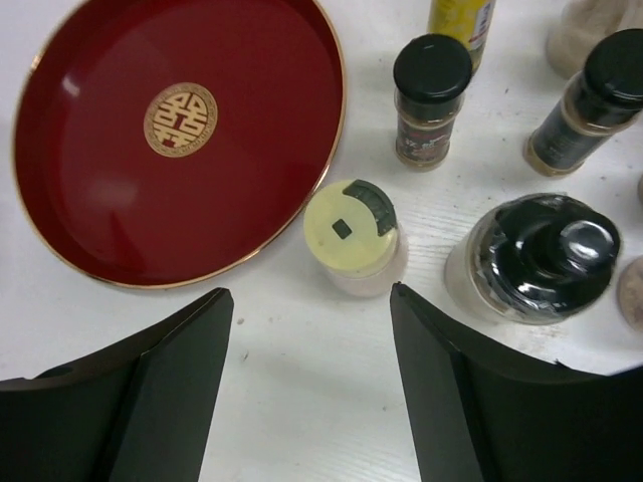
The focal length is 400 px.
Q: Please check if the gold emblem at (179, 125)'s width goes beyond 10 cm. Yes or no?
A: No
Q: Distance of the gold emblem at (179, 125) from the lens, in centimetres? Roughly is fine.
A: 35 cm
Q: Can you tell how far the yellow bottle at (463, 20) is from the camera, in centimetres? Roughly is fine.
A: 24 cm
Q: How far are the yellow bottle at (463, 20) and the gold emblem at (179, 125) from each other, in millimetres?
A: 240 mm
